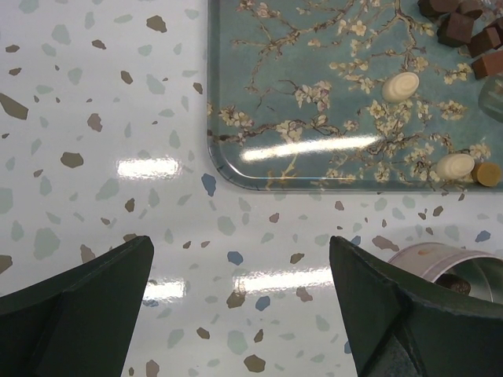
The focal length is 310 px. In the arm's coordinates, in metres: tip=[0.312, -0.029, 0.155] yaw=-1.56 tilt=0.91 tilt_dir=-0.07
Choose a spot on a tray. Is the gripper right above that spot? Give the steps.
Tray: pixel (301, 119)
Spot straight below the gripper: (228, 225)
Error right in the image ≈ 0.069 m
Error up in the image ≈ 0.103 m
Image right, in the arm's axes = (cos(yaw), sin(yaw)) = (cos(-1.56), sin(-1.56)) = (0.011, -1.000)
Image up, in the arm's axes = (-sin(yaw), cos(yaw)) = (1.000, 0.011)
Move = error right × image right + error up × image up = 0.069 × (0.011, -1.000) + 0.103 × (1.000, 0.011) = (0.104, -0.068) m
Goal = tip + move = (0.312, -0.029) + (0.104, -0.068) = (0.416, -0.097) m
Length of the move = √(0.104² + (-0.068)²) = 0.124 m
Lined up (within 0.02 m)? 0.124 ≥ 0.02, so no
